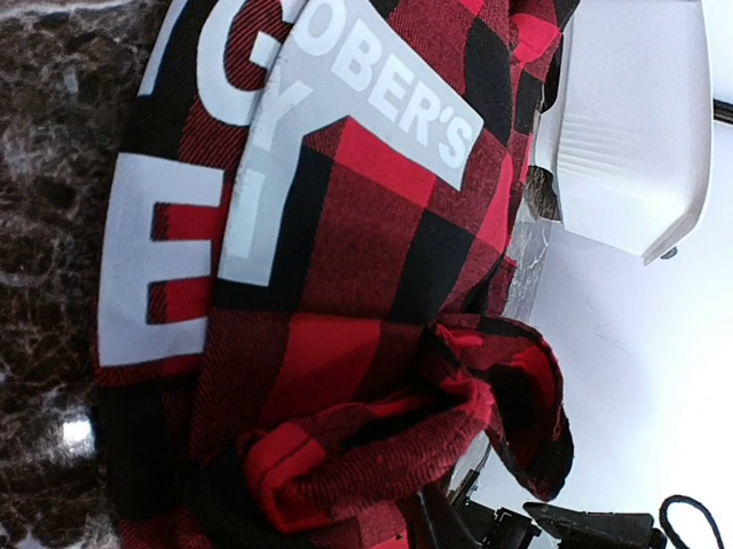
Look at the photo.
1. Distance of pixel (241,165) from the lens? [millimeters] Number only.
70
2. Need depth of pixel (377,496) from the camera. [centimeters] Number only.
7.1
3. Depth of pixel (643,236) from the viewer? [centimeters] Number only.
38.1
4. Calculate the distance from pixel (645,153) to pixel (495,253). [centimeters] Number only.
24.4
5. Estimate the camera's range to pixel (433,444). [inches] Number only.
3.1
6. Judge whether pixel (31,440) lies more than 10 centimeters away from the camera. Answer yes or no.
No
